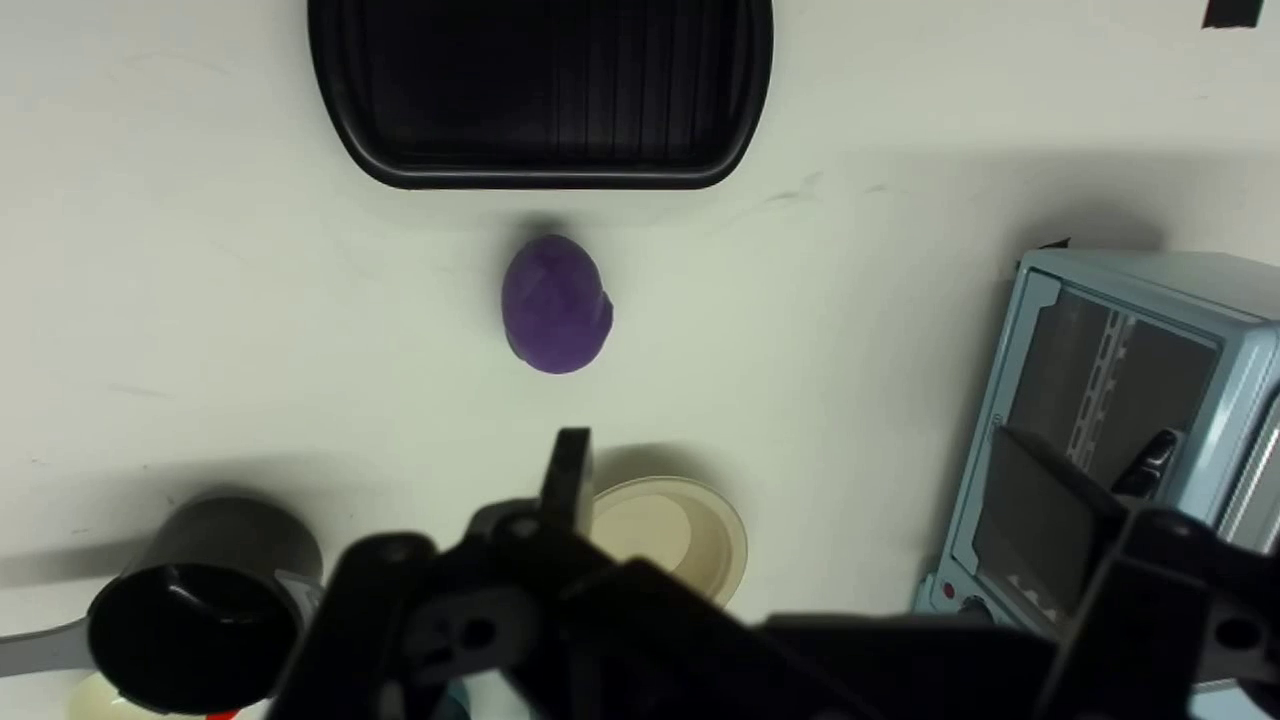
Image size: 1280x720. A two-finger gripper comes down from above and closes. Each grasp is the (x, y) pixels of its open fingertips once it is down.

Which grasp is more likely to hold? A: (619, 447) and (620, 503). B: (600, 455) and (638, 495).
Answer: B

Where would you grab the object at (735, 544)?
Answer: [[668, 513], [735, 473]]

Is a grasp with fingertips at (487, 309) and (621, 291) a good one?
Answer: Yes

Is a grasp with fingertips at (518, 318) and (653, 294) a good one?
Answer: No

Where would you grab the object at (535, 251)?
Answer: [[486, 312], [623, 295]]

